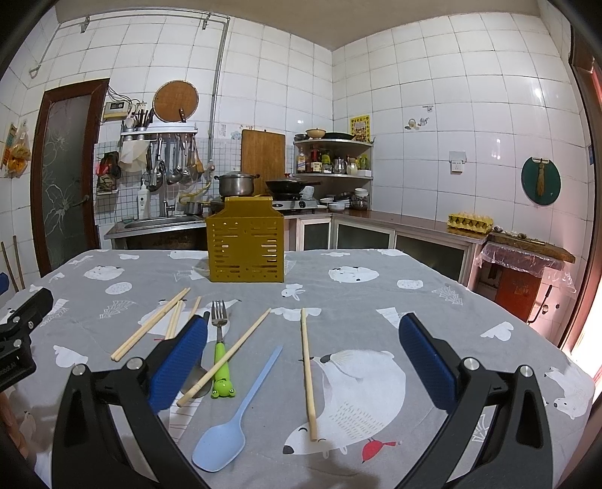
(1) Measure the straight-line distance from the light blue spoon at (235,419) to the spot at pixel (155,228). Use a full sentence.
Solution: The estimated distance from the spot at pixel (155,228) to the light blue spoon at (235,419) is 1112 mm.
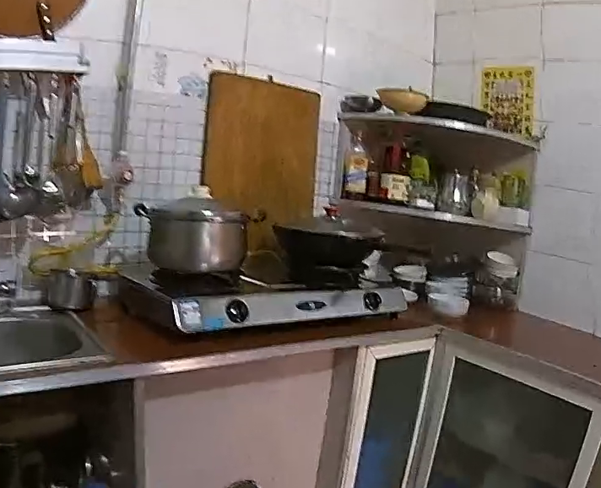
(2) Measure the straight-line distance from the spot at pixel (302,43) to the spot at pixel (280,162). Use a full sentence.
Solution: The estimated distance from the spot at pixel (280,162) to the spot at pixel (302,43) is 448 mm.
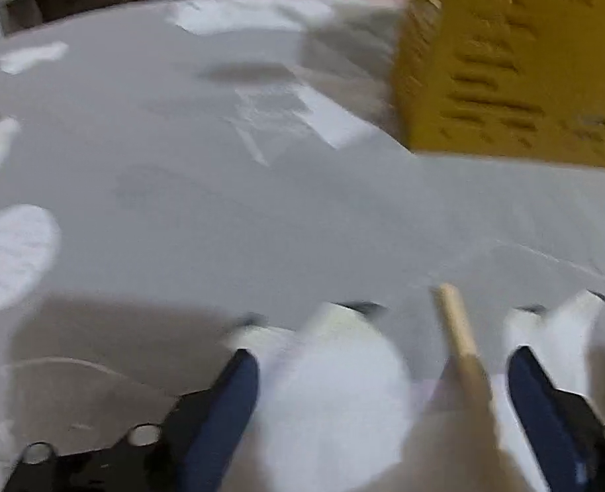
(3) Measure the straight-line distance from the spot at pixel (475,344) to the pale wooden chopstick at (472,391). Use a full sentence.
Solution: The estimated distance from the pale wooden chopstick at (472,391) to the spot at pixel (475,344) is 18 mm.
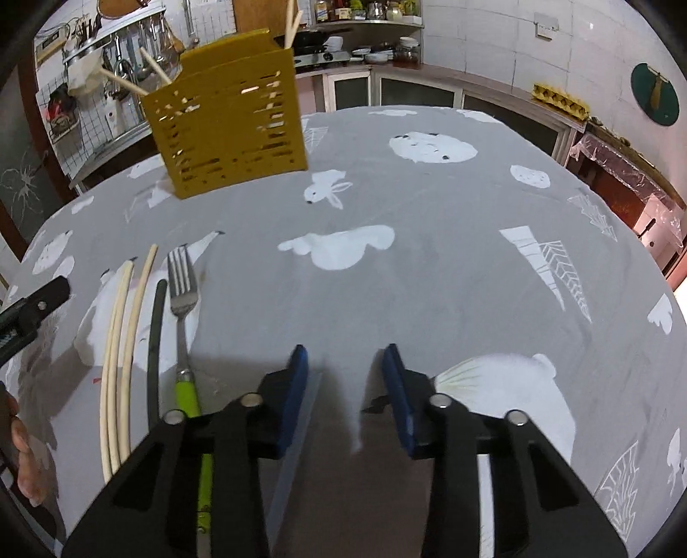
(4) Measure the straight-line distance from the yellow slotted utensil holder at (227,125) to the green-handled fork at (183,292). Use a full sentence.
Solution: The estimated distance from the green-handled fork at (183,292) to the yellow slotted utensil holder at (227,125) is 160 mm.
